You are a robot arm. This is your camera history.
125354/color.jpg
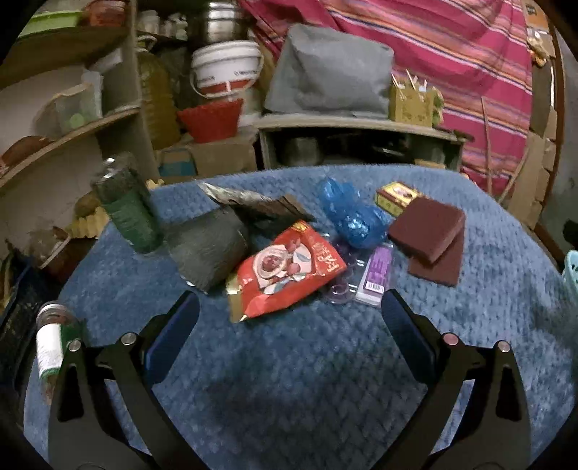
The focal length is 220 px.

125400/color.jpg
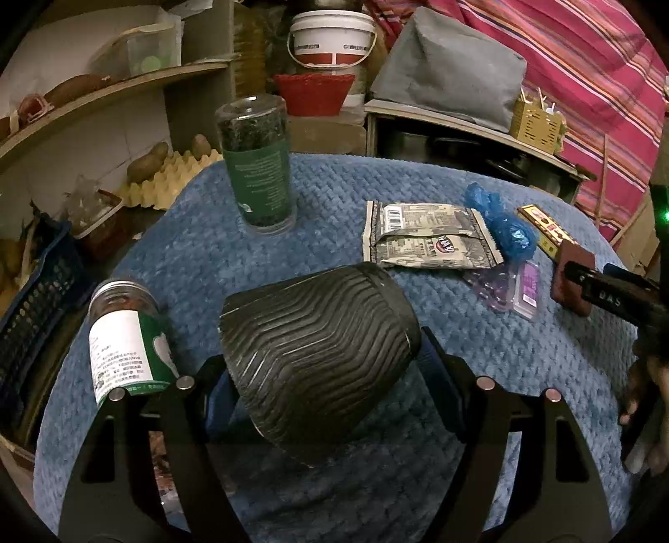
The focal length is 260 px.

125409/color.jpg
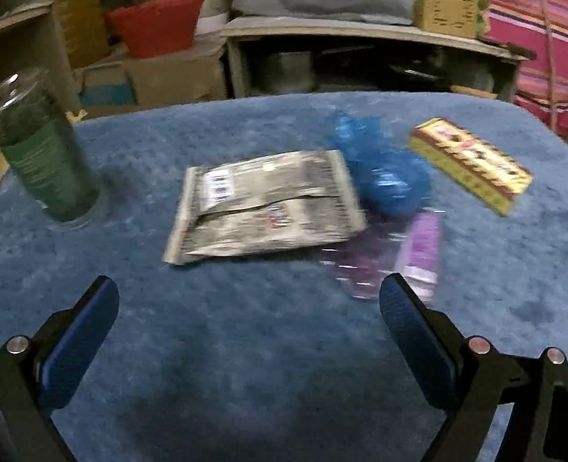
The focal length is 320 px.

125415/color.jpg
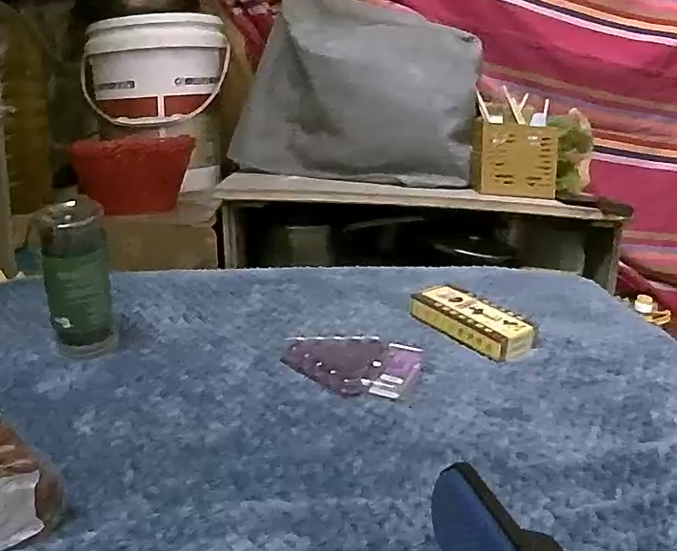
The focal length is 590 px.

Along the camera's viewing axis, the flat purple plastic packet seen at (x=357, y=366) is 0.456 metres out.
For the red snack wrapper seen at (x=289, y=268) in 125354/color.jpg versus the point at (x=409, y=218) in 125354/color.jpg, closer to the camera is the red snack wrapper seen at (x=289, y=268) in 125354/color.jpg.
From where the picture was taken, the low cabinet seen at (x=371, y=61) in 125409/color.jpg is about 0.753 metres away.
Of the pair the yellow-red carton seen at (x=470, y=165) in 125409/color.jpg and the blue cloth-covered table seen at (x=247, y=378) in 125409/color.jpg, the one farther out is the yellow-red carton.
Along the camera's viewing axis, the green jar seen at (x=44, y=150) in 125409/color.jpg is 0.160 metres out.
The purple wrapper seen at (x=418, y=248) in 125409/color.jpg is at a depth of 0.191 metres.
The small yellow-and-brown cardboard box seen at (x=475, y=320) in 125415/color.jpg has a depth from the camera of 0.523 metres.
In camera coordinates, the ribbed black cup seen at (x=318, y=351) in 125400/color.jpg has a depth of 0.083 metres.
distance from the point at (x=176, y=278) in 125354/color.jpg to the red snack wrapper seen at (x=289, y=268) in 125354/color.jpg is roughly 0.123 metres
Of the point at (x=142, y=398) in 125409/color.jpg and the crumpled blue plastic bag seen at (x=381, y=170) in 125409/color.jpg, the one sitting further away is the crumpled blue plastic bag seen at (x=381, y=170) in 125409/color.jpg.
